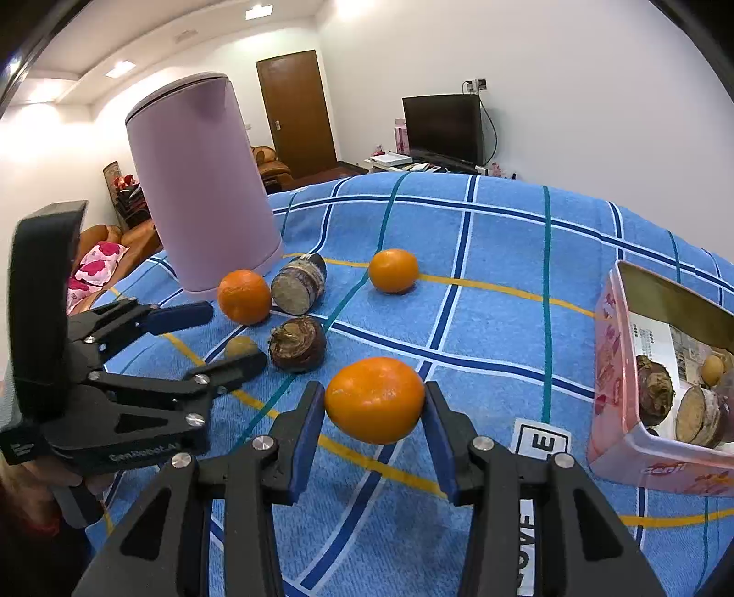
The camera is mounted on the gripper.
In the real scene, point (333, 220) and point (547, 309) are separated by 23.8 centimetres, point to point.
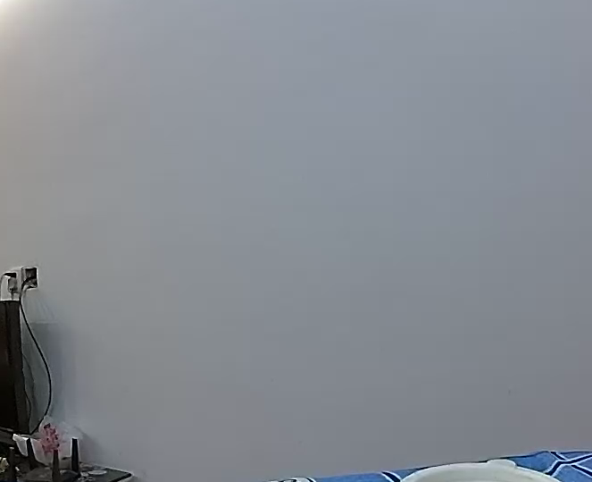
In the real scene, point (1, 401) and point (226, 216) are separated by 101.1 centimetres, point to point.
